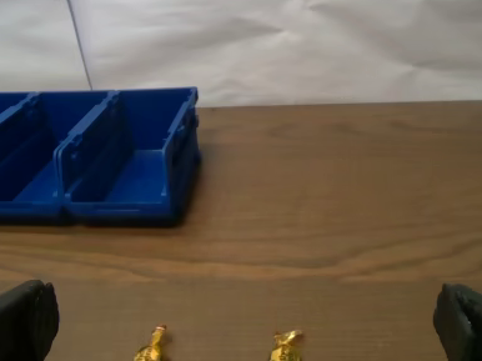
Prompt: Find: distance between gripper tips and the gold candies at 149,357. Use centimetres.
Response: Around 19.4 centimetres to the gold candies at 149,357.

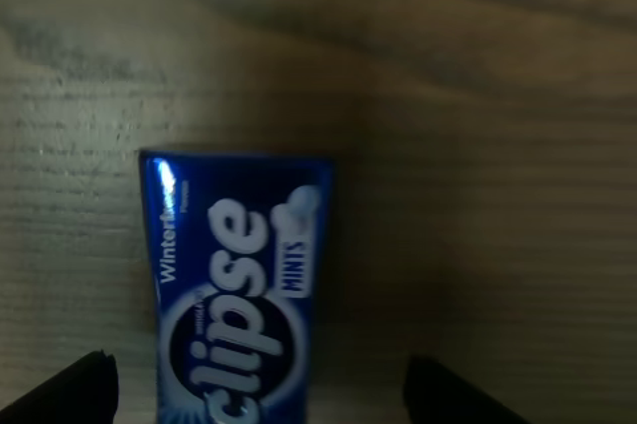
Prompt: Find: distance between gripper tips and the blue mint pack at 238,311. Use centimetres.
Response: Around 1.7 centimetres to the blue mint pack at 238,311.

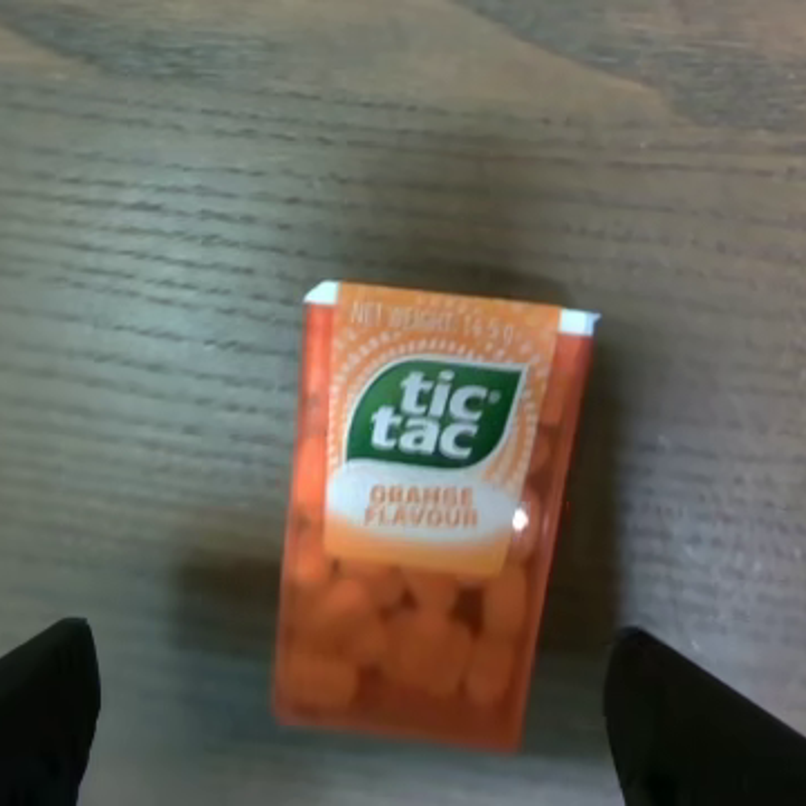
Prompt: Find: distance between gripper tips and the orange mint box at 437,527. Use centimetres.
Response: Around 2.4 centimetres to the orange mint box at 437,527.

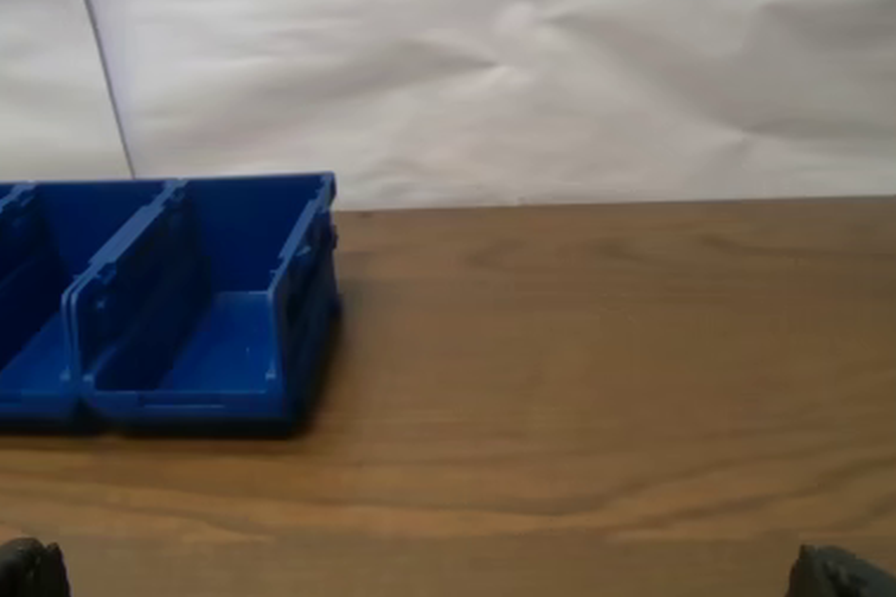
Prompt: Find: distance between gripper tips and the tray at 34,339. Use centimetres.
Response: Around 44.3 centimetres to the tray at 34,339.

